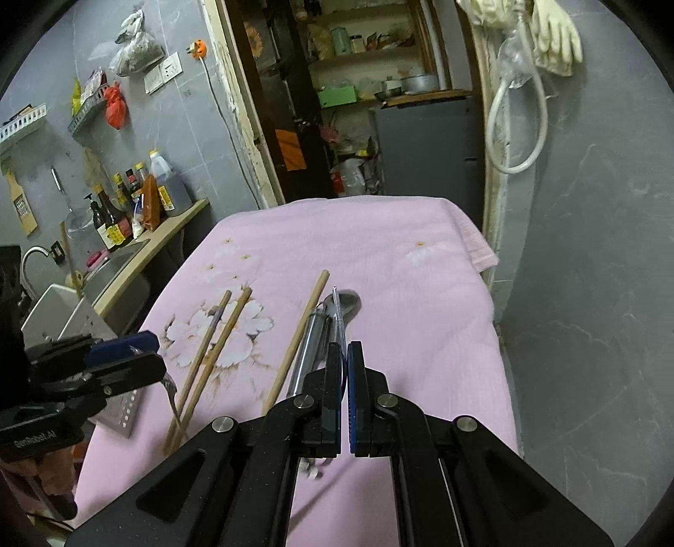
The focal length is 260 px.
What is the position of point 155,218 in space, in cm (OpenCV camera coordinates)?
(-62.2, -22.3, 69.9)

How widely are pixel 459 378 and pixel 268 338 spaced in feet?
0.631

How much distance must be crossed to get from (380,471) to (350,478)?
0.022 m

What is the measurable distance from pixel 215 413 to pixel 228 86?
0.791 meters

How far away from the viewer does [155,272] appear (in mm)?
855

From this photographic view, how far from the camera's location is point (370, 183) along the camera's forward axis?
5.238ft

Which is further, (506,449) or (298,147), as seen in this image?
(298,147)

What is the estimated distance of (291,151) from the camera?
1394 millimetres

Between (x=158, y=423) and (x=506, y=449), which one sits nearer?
(x=506, y=449)

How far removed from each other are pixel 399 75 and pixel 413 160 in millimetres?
1092

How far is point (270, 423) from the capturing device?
66 millimetres

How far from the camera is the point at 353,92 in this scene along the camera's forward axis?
1392 millimetres

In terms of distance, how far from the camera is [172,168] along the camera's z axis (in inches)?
28.01

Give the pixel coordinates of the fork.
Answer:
(337, 315)

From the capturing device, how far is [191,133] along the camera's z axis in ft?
2.064

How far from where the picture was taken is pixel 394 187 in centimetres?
103.4

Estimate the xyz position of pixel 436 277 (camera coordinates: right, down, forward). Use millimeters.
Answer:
(111, -7, 282)

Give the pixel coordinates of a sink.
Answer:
(105, 269)

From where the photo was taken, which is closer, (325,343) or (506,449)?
(506,449)
